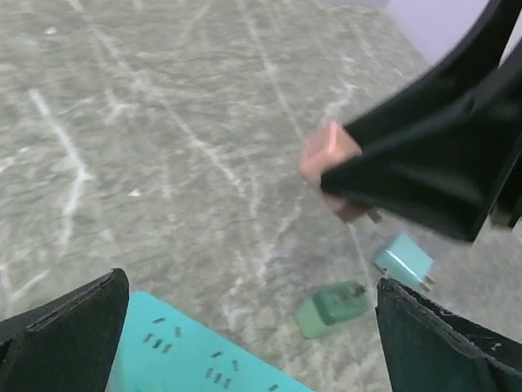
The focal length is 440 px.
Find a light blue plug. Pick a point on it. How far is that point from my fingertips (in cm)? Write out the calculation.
Where the fingertips would meet: pixel (250, 285), depth: about 14.9 cm
Light blue plug: pixel (405, 262), depth: about 40.2 cm
Ahead = object depth - fingertip depth = 40.2 - 14.9 = 25.3 cm
Right of the fingertips: about 13.3 cm
Down from the fingertips: about 0.9 cm
Total distance = sqrt(ahead^2 + right^2 + down^2) = sqrt(25.3^2 + 13.3^2 + 0.9^2) = 28.6 cm
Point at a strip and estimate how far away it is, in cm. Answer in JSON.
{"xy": [331, 307], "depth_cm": 31.5}
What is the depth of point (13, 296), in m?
0.272
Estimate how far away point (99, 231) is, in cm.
32.0
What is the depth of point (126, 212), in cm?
33.9
